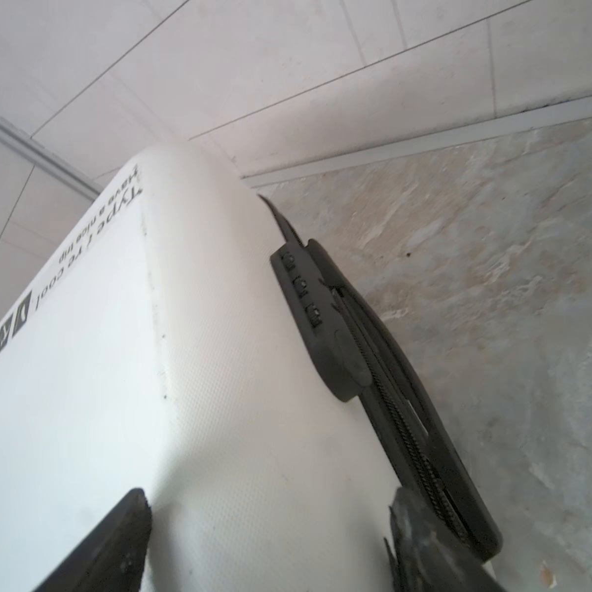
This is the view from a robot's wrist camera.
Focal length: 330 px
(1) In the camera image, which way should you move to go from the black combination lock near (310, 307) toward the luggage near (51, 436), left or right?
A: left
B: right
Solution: A: left
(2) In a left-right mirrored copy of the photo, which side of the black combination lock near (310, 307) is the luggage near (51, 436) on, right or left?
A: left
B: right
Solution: B: right
